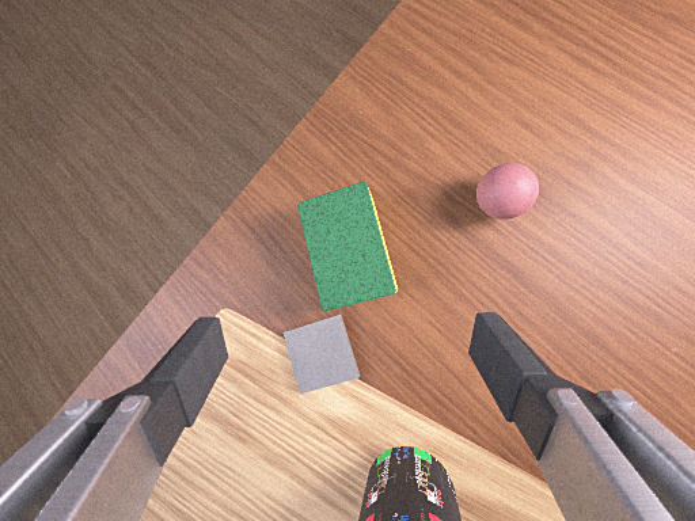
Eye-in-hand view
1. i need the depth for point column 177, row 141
~126.6 cm
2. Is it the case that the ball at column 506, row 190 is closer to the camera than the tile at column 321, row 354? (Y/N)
Y
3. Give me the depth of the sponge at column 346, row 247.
~20.8 cm
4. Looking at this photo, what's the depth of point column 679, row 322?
~19.7 cm
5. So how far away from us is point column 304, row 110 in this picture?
~114.9 cm
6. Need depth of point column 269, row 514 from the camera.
~24.2 cm
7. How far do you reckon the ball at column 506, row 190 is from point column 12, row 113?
~239.2 cm
